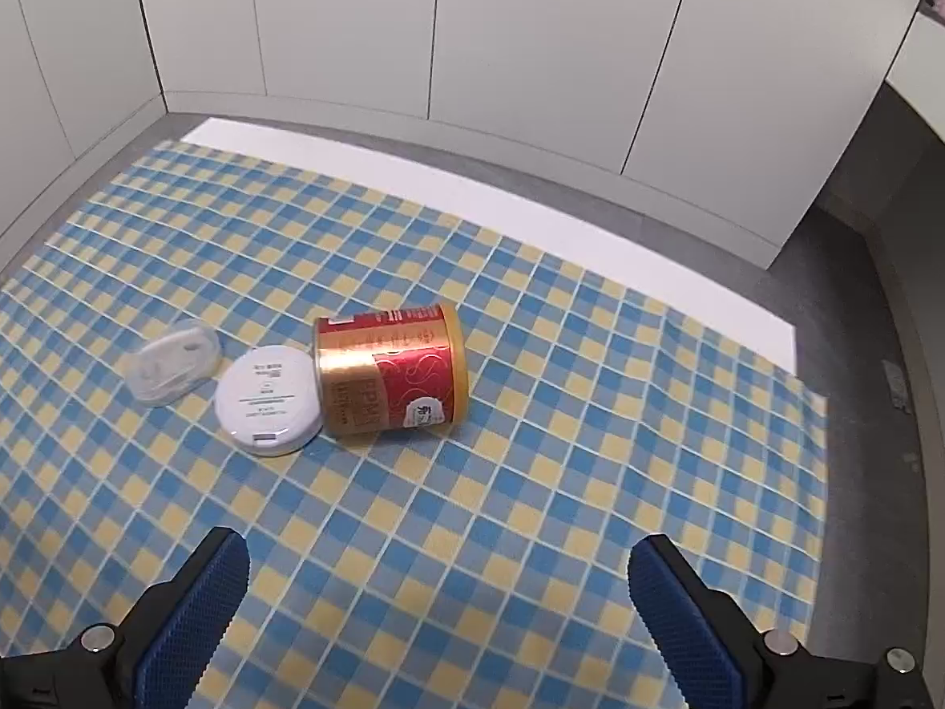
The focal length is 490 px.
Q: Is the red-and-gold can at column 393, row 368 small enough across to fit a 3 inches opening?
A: Yes
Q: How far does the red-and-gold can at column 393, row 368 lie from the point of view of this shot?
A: Roughly 20.1 centimetres
